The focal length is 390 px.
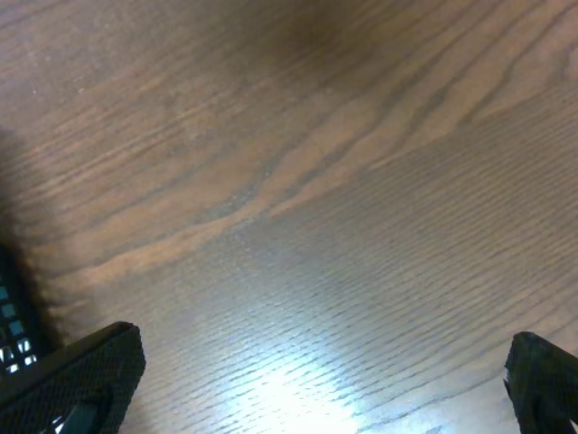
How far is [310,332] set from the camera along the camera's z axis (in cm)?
26.9

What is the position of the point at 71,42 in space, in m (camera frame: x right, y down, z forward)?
(-0.149, -0.120, 0.281)

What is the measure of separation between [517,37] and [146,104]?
25.5 cm

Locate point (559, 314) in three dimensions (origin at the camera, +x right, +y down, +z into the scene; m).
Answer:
(0.183, 0.066, 0.249)

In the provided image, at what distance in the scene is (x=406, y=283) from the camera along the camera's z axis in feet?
0.854

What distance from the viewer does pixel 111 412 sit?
0.089m

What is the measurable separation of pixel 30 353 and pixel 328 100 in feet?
0.846

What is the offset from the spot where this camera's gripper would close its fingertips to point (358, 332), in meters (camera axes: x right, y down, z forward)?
(0.040, 0.044, 0.170)

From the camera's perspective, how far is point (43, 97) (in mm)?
284

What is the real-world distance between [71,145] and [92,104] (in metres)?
0.032

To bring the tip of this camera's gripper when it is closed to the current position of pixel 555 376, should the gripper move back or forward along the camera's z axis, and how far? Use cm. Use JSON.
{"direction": "back", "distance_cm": 2.2}

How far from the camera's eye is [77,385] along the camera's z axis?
0.253 feet

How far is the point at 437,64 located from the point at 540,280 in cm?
16.1

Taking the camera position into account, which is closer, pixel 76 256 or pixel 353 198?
pixel 353 198

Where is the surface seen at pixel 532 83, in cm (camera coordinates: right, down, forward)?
(16.3, -8.9, 24.6)

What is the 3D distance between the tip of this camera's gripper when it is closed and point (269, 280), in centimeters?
17.8

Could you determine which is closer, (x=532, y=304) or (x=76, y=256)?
(x=532, y=304)

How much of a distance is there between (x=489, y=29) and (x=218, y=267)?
9.59 inches

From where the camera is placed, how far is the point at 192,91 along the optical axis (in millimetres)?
273

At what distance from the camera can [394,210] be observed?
260 mm

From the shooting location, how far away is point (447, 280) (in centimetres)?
25.7

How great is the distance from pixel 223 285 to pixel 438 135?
17.9 centimetres

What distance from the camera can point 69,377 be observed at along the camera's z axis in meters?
0.075

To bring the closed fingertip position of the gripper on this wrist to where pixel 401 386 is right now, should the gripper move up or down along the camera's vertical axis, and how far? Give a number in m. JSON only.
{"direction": "down", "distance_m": 0.082}
